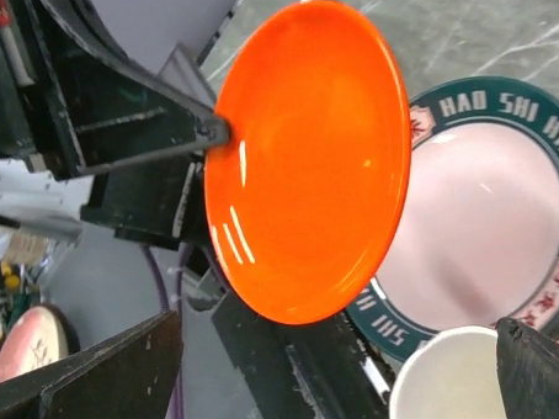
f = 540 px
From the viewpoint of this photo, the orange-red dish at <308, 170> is 263 mm away.
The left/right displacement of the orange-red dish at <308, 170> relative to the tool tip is 18 mm to the left.
